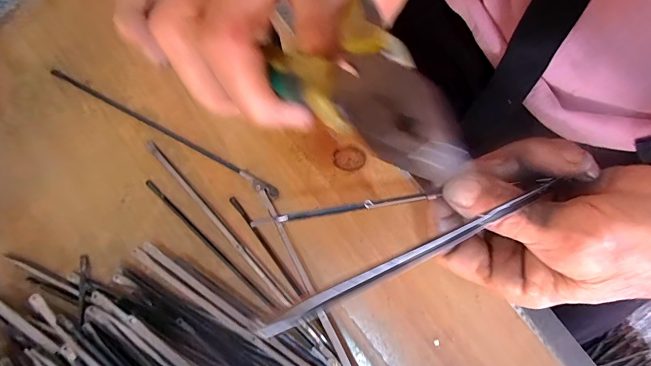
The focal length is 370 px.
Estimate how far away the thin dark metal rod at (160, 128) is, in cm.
23.7
